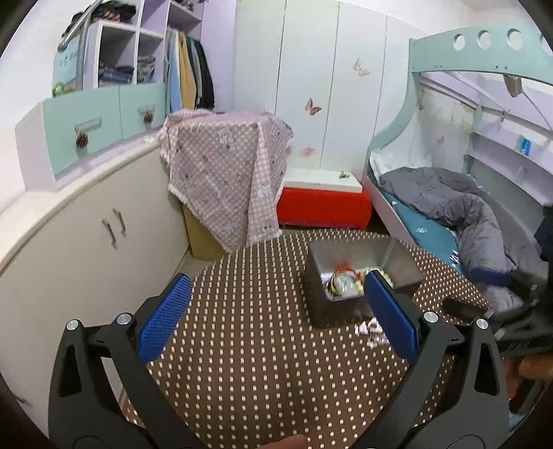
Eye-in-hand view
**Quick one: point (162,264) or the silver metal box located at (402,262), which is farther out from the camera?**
point (162,264)

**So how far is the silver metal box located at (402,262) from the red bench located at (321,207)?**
approximately 47.1in

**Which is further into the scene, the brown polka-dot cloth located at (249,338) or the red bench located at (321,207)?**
the red bench

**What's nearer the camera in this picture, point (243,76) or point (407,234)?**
point (407,234)

